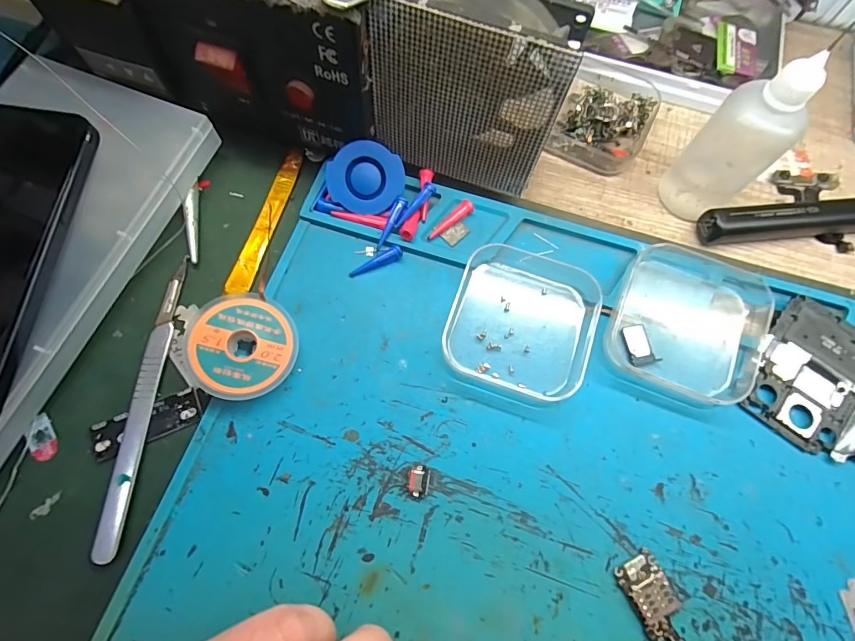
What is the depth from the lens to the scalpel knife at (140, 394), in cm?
18.8
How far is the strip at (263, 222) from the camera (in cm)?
22.1
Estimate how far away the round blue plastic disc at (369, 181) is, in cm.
21.3
